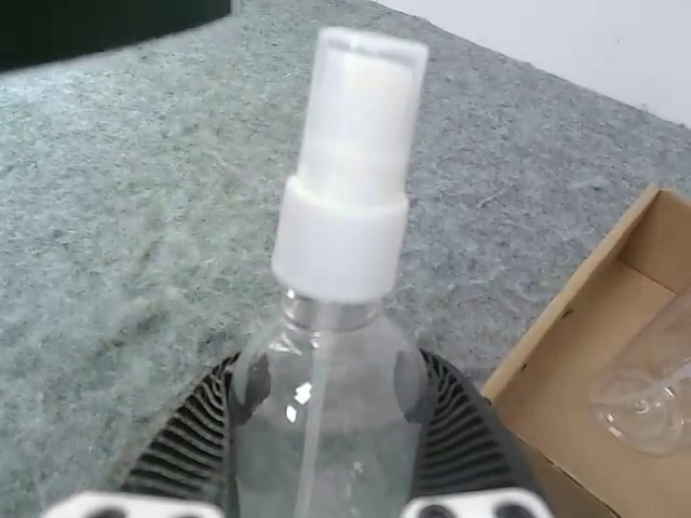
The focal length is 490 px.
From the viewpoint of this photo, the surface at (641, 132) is 14 in away.
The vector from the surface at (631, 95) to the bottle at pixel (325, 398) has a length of 16 in.
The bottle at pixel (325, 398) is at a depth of 3 in.
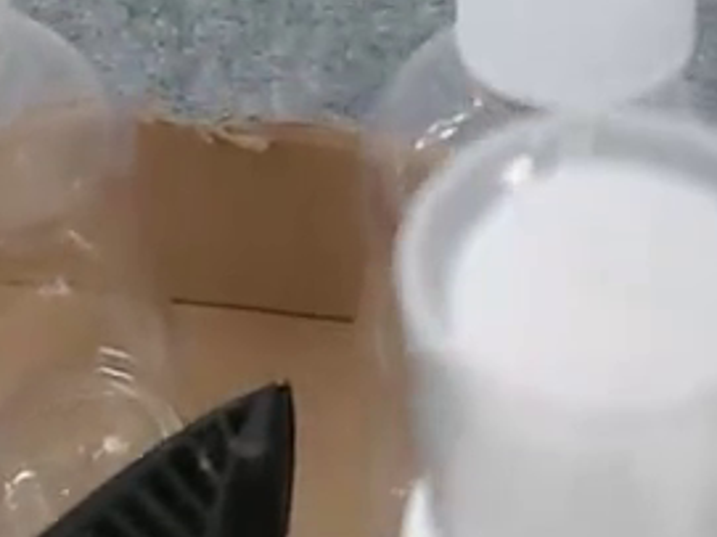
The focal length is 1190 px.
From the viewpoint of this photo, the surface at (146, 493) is 4 in away.
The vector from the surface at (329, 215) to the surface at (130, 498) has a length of 4 in.
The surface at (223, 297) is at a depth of 9 in.
